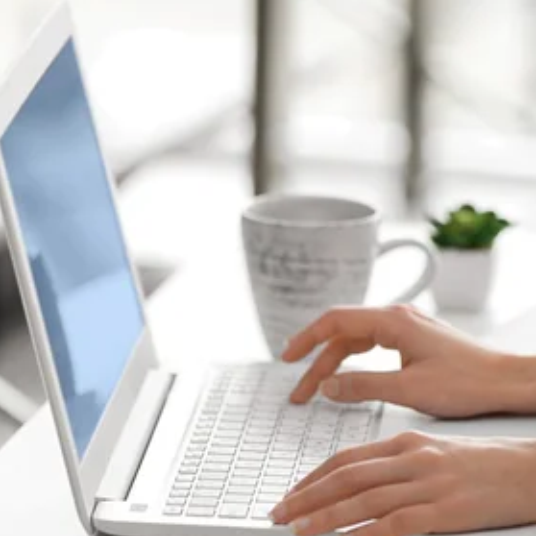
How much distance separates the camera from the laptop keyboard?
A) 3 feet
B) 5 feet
B)
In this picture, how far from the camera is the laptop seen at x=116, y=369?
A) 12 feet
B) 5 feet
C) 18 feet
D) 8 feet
B)
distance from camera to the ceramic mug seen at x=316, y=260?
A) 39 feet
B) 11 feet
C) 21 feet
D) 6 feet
D)
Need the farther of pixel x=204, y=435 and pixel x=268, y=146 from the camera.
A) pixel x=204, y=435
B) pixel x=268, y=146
B)
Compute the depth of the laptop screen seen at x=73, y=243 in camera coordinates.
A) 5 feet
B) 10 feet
A)
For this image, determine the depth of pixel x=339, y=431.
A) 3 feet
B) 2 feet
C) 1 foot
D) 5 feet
D)
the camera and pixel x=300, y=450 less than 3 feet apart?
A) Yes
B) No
B)
